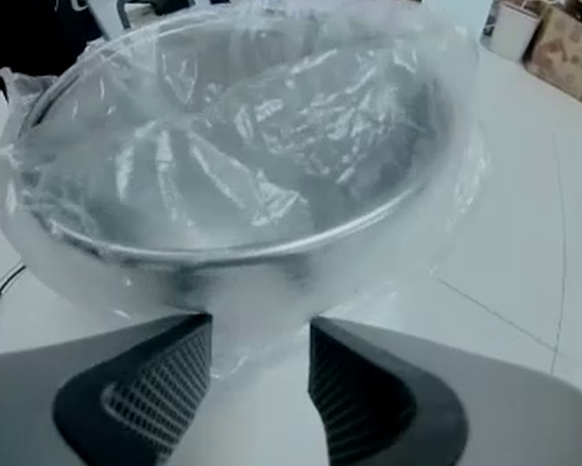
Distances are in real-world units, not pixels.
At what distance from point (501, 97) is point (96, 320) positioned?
1187 millimetres

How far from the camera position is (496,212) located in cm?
45.1

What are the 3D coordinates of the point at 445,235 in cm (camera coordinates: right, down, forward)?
(26.0, 1.0, 42.5)

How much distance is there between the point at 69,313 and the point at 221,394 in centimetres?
26.4

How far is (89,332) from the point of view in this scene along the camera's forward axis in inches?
12.73

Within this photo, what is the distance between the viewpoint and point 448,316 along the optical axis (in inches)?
14.11

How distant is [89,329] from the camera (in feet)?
1.067

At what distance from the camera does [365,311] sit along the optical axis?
1.187 ft

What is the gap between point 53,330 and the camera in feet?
1.029

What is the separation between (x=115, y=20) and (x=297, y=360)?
0.417 metres

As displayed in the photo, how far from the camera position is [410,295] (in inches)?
14.74

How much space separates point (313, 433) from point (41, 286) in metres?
0.463

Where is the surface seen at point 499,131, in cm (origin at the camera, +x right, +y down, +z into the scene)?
(56.5, -24.5, 58.5)

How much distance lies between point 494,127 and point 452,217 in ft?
1.280

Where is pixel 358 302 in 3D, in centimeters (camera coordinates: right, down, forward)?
(9.4, 9.7, 36.9)

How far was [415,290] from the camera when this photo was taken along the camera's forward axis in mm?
378

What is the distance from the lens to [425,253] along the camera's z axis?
409 mm
